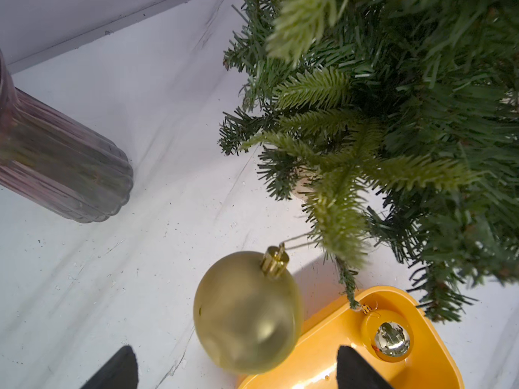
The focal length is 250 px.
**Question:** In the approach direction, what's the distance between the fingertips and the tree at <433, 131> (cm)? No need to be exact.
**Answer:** 7 cm.

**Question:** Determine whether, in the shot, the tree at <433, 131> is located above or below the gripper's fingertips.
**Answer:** Above.

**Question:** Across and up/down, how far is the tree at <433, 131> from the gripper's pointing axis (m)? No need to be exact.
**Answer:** 0.10 m right; 0.07 m up.

